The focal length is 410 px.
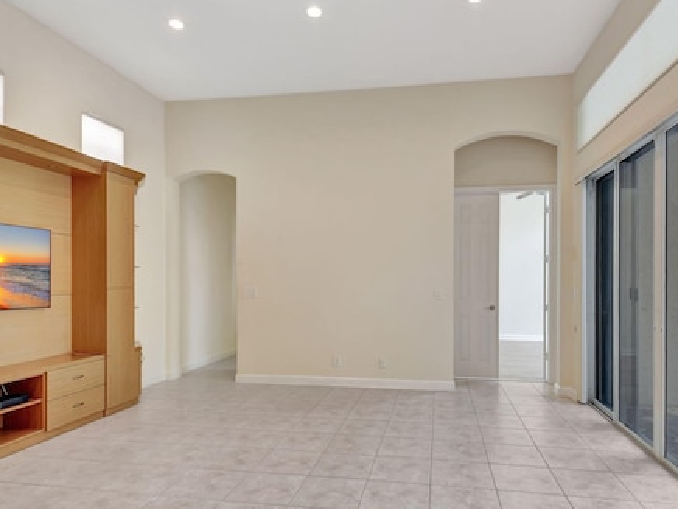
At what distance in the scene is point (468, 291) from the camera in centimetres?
569

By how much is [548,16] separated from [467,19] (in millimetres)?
755

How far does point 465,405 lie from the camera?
14.6ft

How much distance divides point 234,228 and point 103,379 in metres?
4.00

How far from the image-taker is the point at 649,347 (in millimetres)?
3099

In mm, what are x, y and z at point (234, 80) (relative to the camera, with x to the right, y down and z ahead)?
(-1271, -2152, 5485)

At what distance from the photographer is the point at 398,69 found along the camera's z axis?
5022mm

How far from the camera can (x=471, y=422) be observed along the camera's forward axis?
3890mm

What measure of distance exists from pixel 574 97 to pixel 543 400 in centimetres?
360

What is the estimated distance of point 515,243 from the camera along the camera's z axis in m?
9.43

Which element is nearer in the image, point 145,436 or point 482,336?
point 145,436

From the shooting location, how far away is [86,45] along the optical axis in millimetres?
4839

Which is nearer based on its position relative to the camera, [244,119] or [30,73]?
[30,73]

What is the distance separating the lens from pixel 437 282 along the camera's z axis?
5.20m

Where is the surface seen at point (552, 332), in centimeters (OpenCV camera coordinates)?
(282, 102, 515)

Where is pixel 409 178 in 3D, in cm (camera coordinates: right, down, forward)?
(94, -97, 537)

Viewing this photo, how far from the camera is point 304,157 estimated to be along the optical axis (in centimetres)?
573

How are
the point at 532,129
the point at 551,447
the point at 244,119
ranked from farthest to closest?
the point at 244,119
the point at 532,129
the point at 551,447

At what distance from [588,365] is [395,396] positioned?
2243mm

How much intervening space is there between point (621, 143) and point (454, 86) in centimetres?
234

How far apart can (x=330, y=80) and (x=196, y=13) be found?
172cm

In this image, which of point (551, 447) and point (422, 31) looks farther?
point (422, 31)

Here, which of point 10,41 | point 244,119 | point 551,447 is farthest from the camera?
point 244,119
